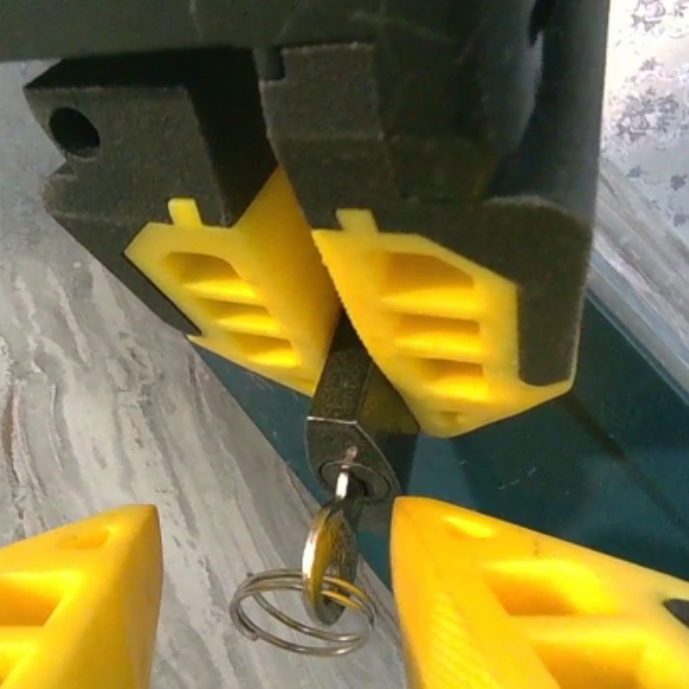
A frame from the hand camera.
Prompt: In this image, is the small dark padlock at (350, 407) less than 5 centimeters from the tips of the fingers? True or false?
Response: True

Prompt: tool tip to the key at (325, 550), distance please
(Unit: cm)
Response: 0.7

